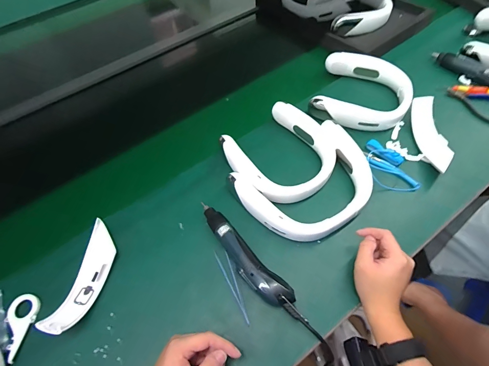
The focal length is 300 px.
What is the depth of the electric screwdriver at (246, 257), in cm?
49.3
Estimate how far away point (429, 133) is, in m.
0.588
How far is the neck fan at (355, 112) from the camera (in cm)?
67.3
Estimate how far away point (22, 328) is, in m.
0.456
